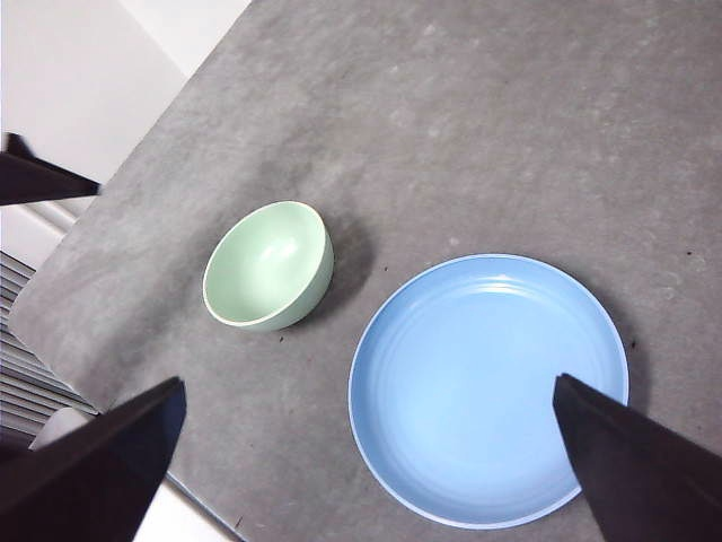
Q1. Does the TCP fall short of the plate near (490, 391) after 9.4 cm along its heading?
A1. yes

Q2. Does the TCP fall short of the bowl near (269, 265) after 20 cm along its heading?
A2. yes

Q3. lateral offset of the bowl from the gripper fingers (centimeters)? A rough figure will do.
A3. left by 11 cm

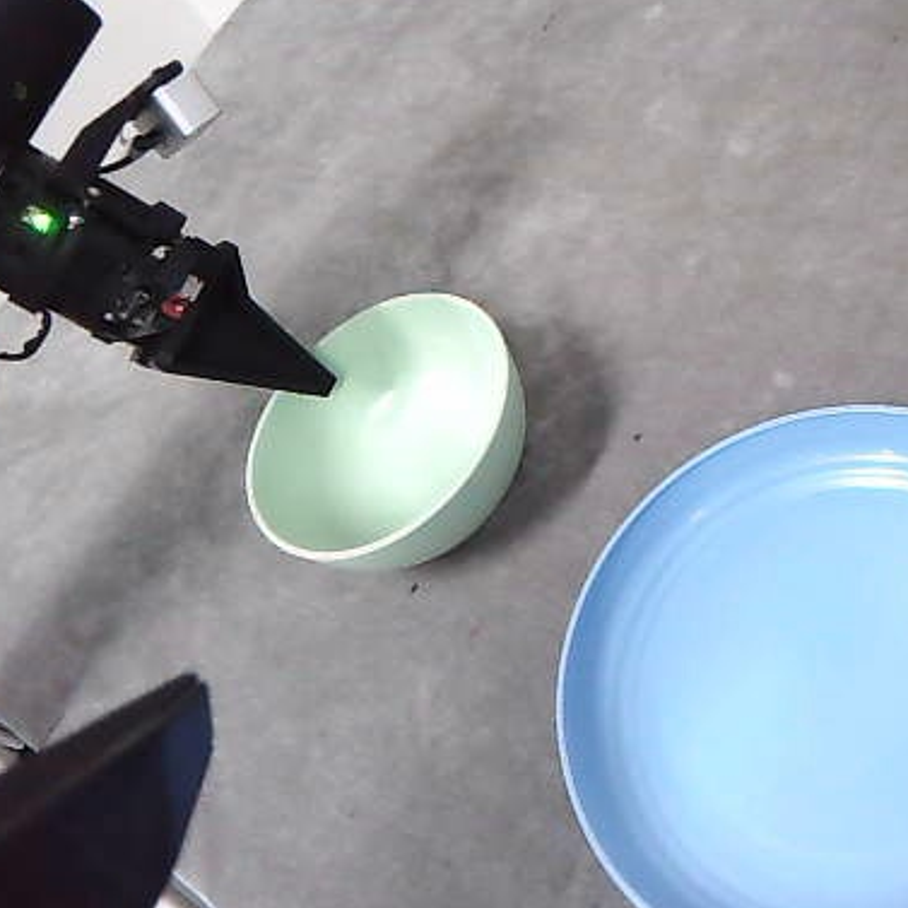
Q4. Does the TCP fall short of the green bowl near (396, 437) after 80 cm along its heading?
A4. no

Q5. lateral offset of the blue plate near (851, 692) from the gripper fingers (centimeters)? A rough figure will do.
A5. right by 8 cm

